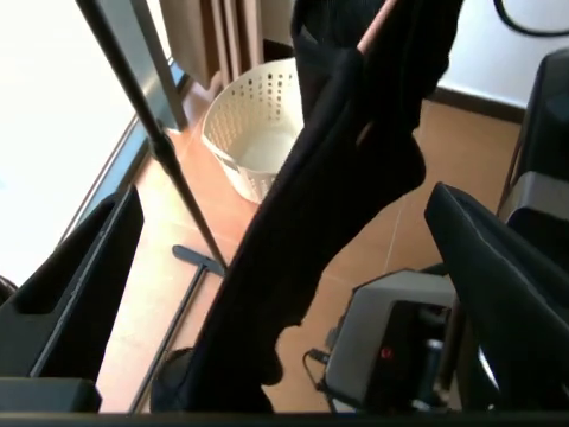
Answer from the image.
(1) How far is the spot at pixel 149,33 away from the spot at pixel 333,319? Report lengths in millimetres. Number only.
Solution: 1025
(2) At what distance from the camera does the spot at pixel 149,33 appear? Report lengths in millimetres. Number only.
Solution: 1086
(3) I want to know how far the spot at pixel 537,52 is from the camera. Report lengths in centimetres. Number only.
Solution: 122.4
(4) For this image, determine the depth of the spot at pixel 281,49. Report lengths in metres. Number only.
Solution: 1.527
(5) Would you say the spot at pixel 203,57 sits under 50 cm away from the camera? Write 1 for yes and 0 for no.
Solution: 0
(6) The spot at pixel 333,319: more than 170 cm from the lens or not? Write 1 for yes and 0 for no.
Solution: 0
